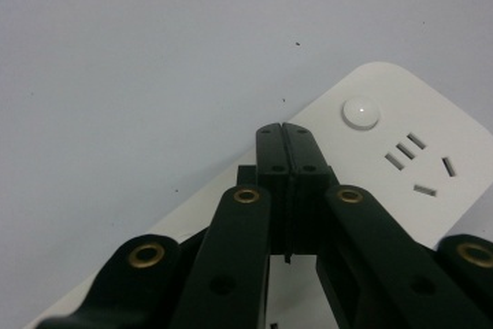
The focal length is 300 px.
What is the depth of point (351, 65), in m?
0.168
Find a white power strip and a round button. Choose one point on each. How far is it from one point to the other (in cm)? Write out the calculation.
White power strip: pixel (408, 158), depth ≈ 10.9 cm
Round button: pixel (360, 111), depth ≈ 11.5 cm
Gap in the image plane ≈ 2.4 cm
Depth gap = 11.5 - 10.9 = 0.6 cm
Straight-line distance = √(gap in the image plane² + depth gap²) = √(2.4² + 0.6²) = 2.5 cm
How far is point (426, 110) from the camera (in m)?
0.116
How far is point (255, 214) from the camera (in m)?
0.069
